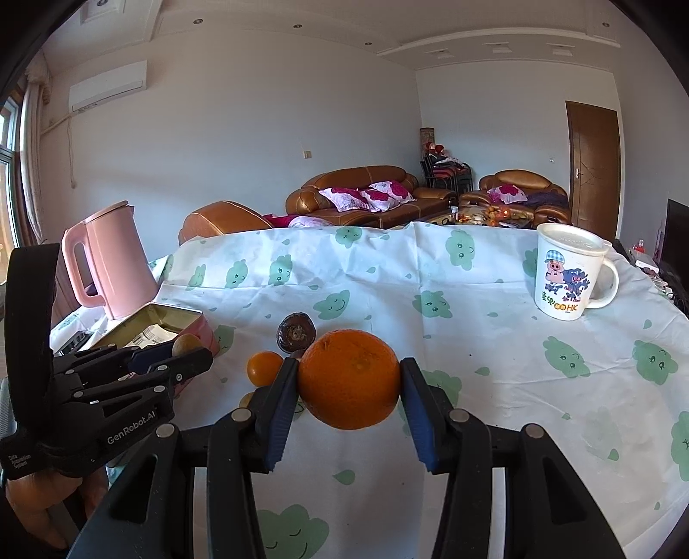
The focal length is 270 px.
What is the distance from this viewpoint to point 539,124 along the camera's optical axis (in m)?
2.468

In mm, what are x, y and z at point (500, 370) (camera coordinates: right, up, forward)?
(133, -65, 196)

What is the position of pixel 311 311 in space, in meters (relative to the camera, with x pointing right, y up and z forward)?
(-0.046, -0.018, 0.327)

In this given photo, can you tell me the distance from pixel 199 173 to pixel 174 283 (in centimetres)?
213.9

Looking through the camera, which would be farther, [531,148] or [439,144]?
[439,144]

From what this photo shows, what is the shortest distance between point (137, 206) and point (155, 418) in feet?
8.171

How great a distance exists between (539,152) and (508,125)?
0.617 m

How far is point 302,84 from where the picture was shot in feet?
7.588

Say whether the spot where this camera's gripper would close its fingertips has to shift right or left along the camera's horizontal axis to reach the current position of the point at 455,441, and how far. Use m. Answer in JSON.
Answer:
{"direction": "right", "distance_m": 0.030}

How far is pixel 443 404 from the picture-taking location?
77 millimetres

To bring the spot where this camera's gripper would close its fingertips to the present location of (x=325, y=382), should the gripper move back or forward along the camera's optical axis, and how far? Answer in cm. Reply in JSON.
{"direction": "back", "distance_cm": 3.0}

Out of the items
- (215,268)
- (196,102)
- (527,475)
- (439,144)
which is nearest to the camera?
(527,475)

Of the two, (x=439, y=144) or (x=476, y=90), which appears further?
(x=439, y=144)

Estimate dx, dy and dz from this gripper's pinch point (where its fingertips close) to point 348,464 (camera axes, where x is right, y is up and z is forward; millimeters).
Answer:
(-1, -73, 17)

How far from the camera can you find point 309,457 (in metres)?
0.154

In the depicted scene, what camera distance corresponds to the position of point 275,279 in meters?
0.415

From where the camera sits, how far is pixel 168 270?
48.1 centimetres

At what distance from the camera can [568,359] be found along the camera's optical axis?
185 millimetres

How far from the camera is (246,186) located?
2.340m

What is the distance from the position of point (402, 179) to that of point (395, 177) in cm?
14.2

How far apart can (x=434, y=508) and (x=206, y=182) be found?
2.664m

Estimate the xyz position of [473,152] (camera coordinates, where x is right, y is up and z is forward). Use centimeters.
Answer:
(200.6, 230.7, 344.7)

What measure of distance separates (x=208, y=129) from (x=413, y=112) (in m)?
3.380

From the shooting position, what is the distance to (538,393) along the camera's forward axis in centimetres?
16.5

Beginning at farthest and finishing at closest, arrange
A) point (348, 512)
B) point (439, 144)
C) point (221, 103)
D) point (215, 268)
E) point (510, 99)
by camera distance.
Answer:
1. point (439, 144)
2. point (510, 99)
3. point (221, 103)
4. point (215, 268)
5. point (348, 512)

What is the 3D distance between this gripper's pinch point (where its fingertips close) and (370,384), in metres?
0.031

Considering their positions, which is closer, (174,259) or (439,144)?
(174,259)
